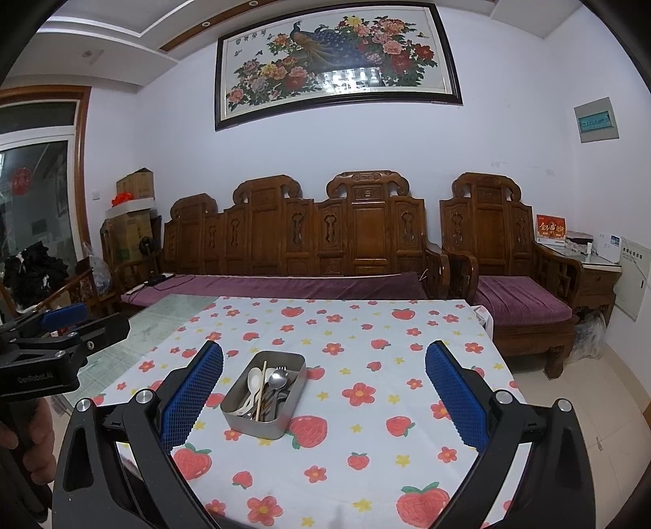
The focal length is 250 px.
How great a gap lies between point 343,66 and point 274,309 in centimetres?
162.0

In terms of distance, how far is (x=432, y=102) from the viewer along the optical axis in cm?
123.6

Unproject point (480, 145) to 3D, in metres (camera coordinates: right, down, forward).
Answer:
(1.020, -0.839, 1.240)

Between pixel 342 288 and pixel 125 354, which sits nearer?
pixel 125 354

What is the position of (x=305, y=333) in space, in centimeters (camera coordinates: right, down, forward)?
(-5.5, 17.6, 73.9)

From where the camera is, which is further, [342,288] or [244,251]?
[244,251]

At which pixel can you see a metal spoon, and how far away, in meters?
(278, 379), 0.494 meters

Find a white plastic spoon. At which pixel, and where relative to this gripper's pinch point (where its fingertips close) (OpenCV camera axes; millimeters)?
(253, 379), offset (-156, 194, 376)

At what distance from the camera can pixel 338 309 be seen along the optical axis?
869 mm

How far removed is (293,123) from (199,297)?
126.9 cm

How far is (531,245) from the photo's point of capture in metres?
1.225

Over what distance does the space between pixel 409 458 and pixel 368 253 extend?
128.9cm

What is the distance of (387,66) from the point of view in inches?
47.52

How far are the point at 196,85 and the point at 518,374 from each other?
302.1 cm

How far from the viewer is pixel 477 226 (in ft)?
4.402

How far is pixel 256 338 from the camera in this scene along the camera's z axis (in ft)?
2.365

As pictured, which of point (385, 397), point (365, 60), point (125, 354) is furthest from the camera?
point (365, 60)

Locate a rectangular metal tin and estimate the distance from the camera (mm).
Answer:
(261, 427), 361 mm

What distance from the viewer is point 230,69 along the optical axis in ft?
4.609

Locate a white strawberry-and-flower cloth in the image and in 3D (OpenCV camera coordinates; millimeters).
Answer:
[366, 338], at (120, 180, 684)

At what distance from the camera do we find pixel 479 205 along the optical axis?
1318 millimetres
